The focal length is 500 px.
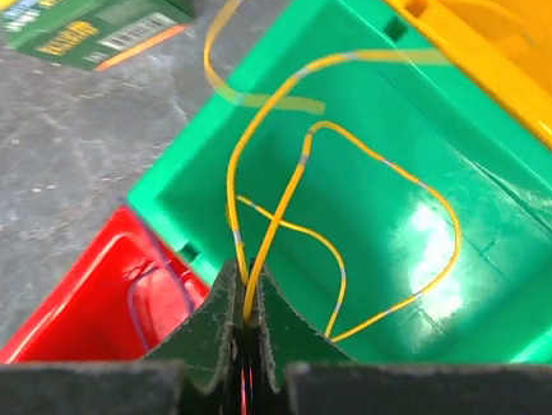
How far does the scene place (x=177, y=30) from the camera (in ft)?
0.881

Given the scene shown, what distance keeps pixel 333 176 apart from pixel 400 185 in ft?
0.110

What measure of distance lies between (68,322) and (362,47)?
0.589ft

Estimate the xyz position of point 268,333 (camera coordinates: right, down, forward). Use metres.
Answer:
(-0.001, 0.023, 0.091)

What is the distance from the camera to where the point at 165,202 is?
19.8 cm

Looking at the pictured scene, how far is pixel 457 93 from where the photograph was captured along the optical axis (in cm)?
17.0

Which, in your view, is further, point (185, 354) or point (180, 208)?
point (180, 208)

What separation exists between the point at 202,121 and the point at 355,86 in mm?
94

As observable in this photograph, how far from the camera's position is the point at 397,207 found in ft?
0.827

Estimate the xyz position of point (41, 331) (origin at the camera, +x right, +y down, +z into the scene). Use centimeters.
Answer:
(-10.5, 5.5, 21.6)

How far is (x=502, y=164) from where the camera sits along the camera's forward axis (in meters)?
0.189

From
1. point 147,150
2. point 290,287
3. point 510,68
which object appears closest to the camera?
point 510,68

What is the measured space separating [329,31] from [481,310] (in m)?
0.153

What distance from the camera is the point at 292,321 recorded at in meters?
0.099

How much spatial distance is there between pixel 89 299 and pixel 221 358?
0.173m

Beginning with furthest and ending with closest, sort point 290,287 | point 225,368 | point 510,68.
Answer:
1. point 290,287
2. point 510,68
3. point 225,368

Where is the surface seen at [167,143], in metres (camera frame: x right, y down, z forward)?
(-0.061, -0.036, 0.278)

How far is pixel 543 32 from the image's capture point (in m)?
0.229

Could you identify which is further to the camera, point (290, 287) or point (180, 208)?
point (290, 287)

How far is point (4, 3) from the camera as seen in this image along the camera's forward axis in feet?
0.706

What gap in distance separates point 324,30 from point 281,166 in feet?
0.288

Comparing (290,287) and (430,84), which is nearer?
(430,84)

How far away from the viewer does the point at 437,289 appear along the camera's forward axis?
0.252m
